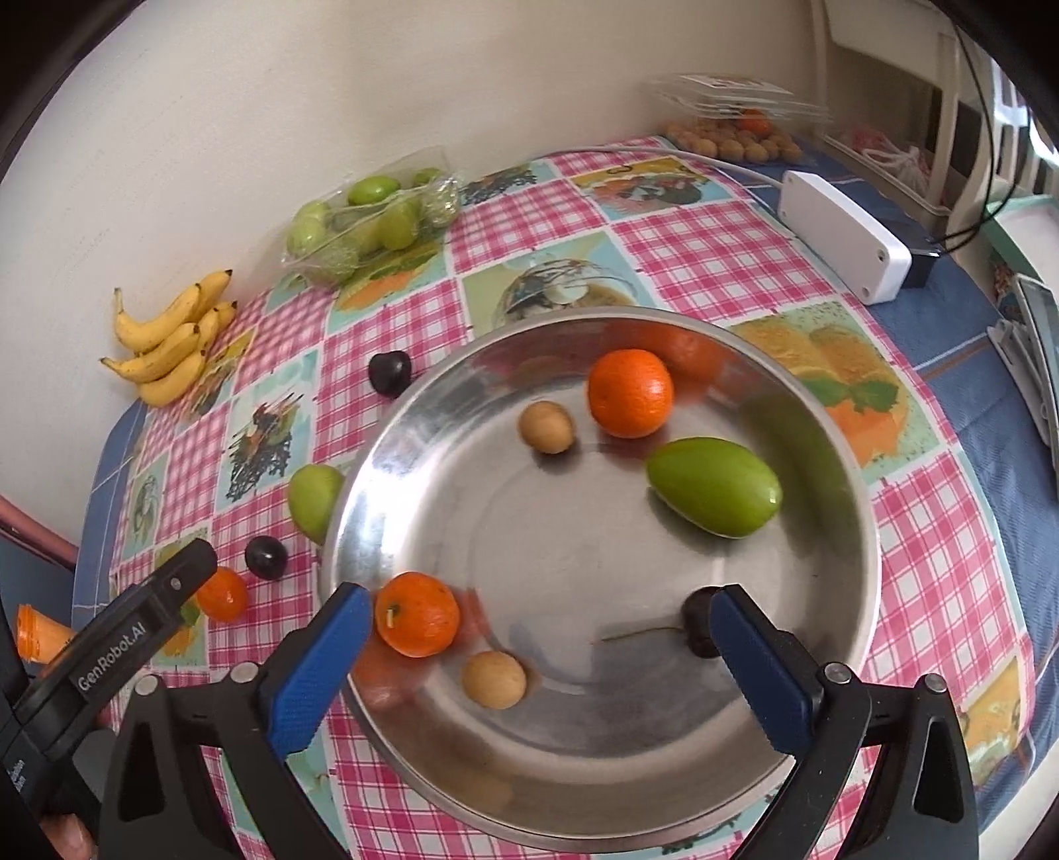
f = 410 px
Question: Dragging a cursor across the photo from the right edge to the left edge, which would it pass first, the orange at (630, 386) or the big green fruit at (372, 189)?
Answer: The orange

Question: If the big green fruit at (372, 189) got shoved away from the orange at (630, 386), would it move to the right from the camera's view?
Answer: No

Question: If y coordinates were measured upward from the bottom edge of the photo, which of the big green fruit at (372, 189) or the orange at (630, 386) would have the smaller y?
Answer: The orange

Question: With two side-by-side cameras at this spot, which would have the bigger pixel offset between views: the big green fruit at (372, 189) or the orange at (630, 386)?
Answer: The orange

